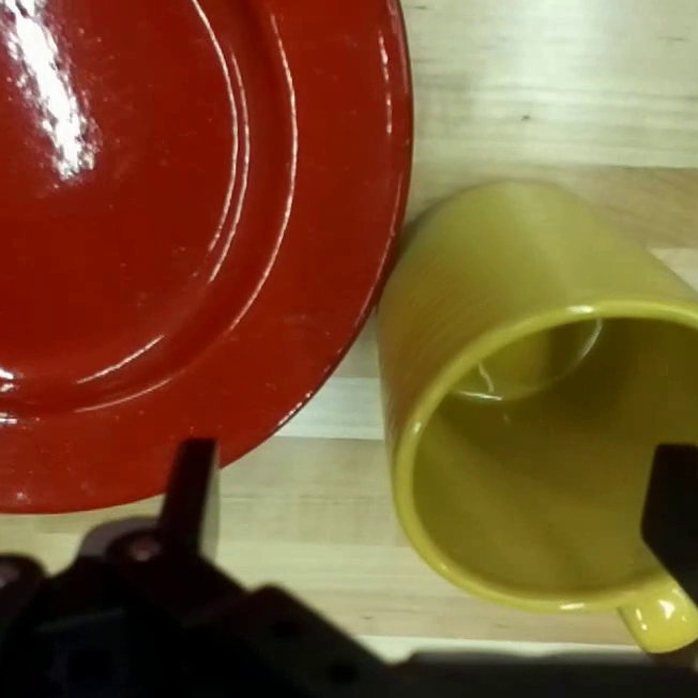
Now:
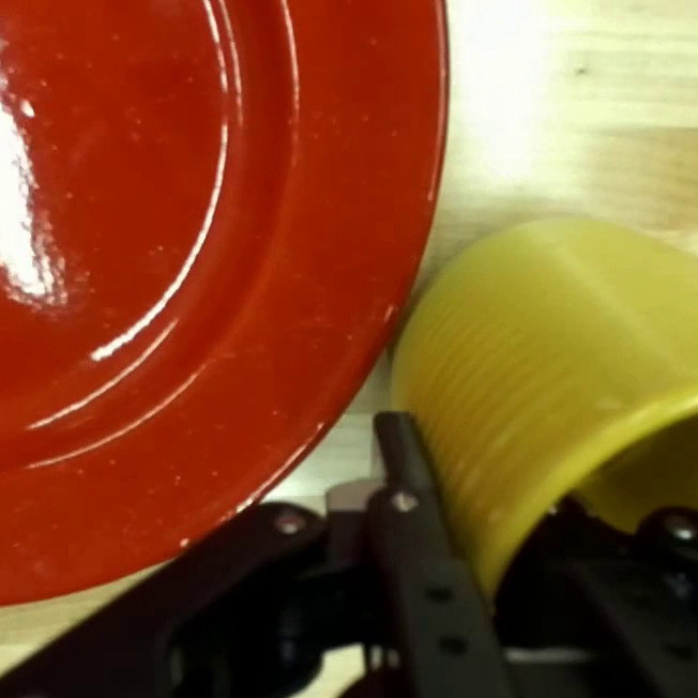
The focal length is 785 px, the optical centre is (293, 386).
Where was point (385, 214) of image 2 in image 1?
[358, 238]
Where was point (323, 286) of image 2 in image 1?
[308, 289]
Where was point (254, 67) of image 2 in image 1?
[258, 113]
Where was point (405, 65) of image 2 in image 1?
[377, 126]
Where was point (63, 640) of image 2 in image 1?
on the gripper
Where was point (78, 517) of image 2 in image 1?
[115, 450]
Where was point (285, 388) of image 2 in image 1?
[276, 363]
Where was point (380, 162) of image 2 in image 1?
[355, 198]
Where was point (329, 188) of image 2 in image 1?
[314, 215]
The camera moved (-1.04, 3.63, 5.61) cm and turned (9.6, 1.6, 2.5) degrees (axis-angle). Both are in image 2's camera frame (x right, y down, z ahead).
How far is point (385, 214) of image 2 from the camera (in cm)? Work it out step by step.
Match in image 1: (358, 238)
Lens distortion: small
Corrected for the turn = (358, 238) rotated by (-9.6, -1.6, -2.5) degrees = (331, 369)
Shift in y = 369 − 214 = 155 px
Pixels from centre = 369 − 386 = -17 px
Depth = (focal length × move down − pixels from centre × move ahead) ÷ shift = (785 × 3.63 − (-17) × 5.61) ÷ 155 = (2849.55 − (-95.37)) ÷ 155 = 2944.92 ÷ 155 = 19.0 cm
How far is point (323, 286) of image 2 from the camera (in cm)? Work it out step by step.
Match in image 1: (308, 289)
Lens distortion: small
Corrected for the turn = (308, 289) rotated by (-9.6, -1.6, -2.5) degrees = (285, 421)
Shift in y = 421 − 286 = 135 px
Pixels from centre = 421 − 386 = 35 px
Depth = (focal length × move down − pixels from centre × move ahead) ÷ shift = (785 × 3.63 − 35 × 5.61) ÷ 135 = (2849.55 − 196.35) ÷ 135 = 2653.2 ÷ 135 = 19.7 cm
